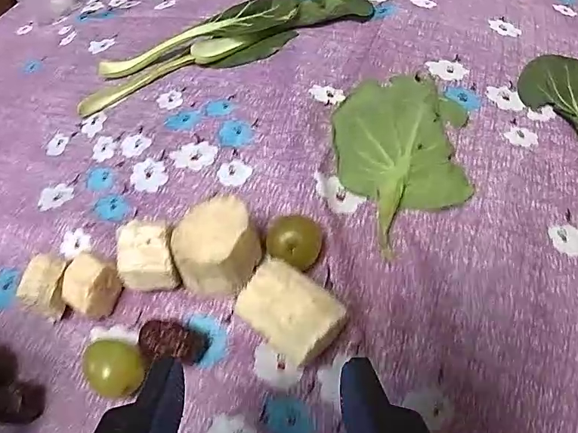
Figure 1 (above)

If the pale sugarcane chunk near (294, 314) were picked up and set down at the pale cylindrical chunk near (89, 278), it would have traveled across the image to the left.
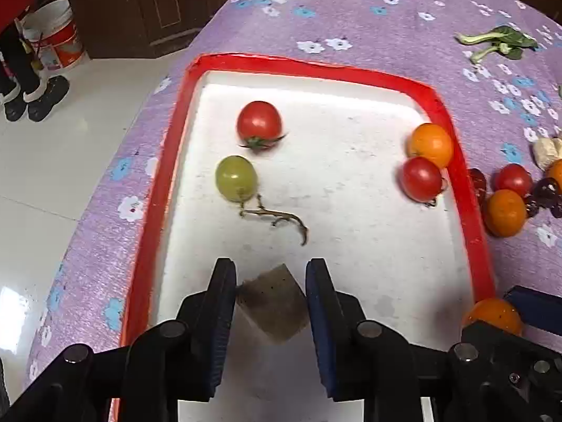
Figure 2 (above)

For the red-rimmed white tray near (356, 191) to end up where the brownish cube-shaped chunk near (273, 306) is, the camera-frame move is 5.8 cm left, 4.2 cm down and 9.8 cm back.
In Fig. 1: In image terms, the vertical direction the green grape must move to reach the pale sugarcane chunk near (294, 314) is down.
